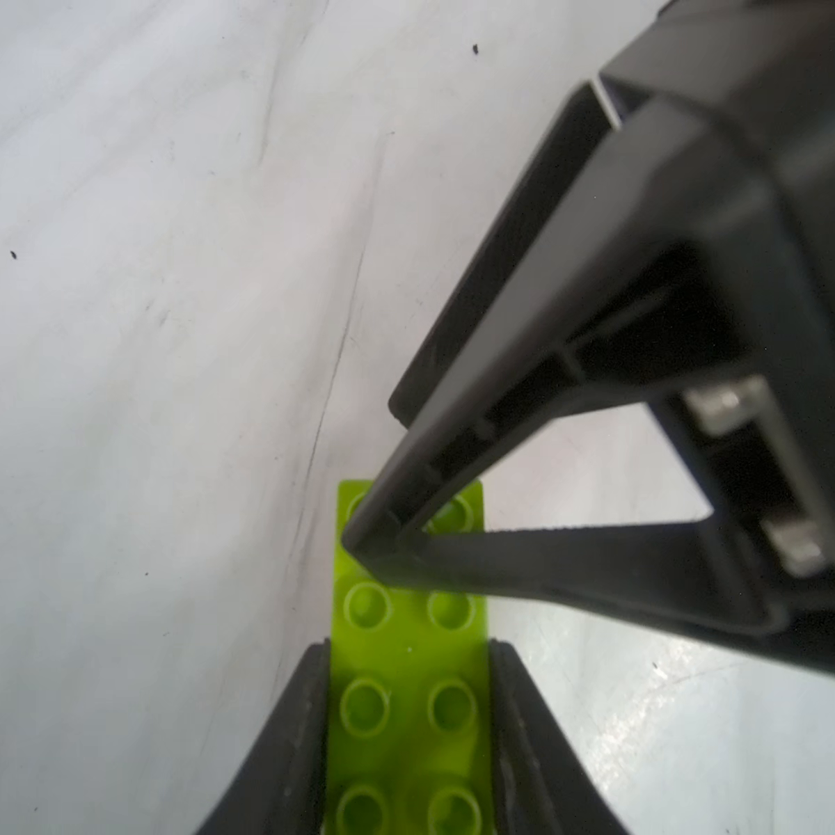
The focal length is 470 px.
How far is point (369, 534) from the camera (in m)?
0.084
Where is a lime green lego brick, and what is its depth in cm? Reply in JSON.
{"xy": [410, 728], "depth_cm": 8.1}
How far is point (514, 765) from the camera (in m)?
0.072
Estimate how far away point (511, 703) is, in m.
0.076
